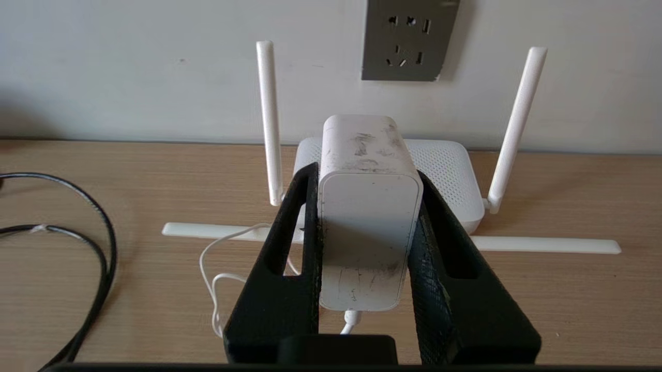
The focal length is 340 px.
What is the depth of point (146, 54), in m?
0.357
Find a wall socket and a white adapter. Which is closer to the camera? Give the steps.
Wall socket: at (407, 24), depth ~ 29.6 cm
White adapter: at (371, 184), depth ~ 9.1 cm
Comparison: 9.1 < 29.6
Closer to the camera: white adapter
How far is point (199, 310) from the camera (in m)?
0.307
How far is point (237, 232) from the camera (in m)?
0.329
